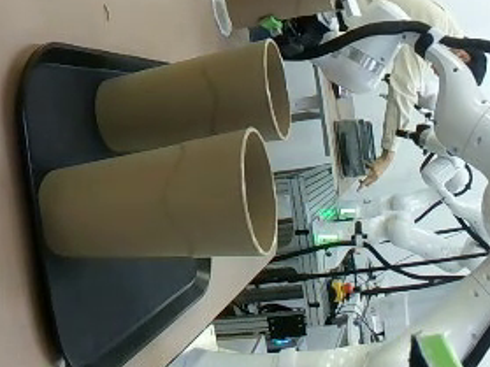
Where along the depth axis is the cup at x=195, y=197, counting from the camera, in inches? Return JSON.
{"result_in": 15.1}
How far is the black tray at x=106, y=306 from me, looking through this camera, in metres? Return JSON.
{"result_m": 0.508}
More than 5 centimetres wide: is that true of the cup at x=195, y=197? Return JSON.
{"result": true}
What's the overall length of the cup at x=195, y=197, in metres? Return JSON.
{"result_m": 0.167}
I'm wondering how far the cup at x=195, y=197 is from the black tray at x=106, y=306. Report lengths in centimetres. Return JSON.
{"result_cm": 18.5}
